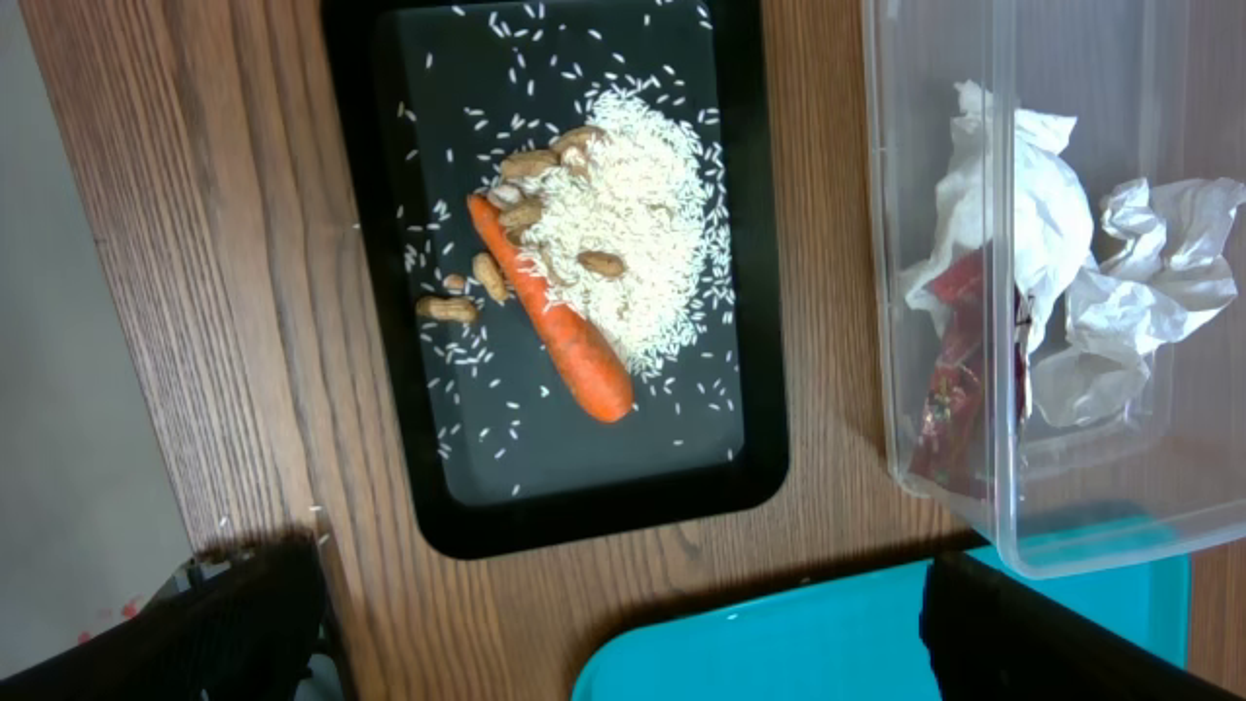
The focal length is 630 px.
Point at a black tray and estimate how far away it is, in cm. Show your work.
Position in the image: (608, 478)
Endpoints: (373, 280), (775, 252)
Size in the image = √((775 − 373)² + (280 − 252)²) = 403 px
True size ≈ 20.5 cm
Depth = focal length × true size / size in the image = 630 × 20.5 / 403 = 32.0 cm
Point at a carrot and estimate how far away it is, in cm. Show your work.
Position in the image: (594, 376)
Endpoints: (475, 195), (622, 416)
Size in the image = √((622 − 475)² + (416 − 195)²) = 265 px
True size ≈ 12.8 cm
Depth = focal length × true size / size in the image = 630 × 12.8 / 265 = 30.4 cm
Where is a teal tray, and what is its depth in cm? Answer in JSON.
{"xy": [820, 641], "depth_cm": 39.3}
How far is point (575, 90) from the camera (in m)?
0.30
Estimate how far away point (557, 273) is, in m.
0.30
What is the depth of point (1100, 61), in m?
0.35
